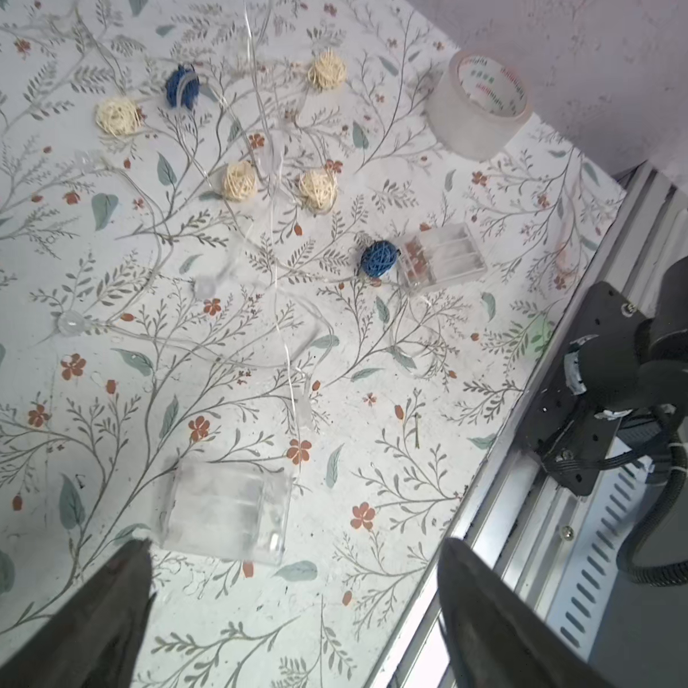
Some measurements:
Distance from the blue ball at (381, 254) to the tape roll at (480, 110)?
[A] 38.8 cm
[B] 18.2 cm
B
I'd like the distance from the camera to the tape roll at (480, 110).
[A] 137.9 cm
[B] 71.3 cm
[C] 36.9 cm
C
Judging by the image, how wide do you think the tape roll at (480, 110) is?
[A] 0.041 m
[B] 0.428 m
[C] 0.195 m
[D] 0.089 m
D
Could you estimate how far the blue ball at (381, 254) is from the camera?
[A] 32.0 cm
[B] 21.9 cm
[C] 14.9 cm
A
